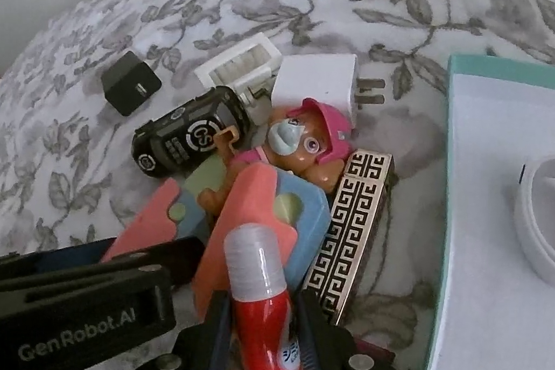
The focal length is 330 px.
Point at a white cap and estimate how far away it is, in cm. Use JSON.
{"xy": [253, 257], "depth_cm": 10.7}
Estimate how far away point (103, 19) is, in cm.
40.4
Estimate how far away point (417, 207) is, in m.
0.141
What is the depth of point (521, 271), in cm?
10.8
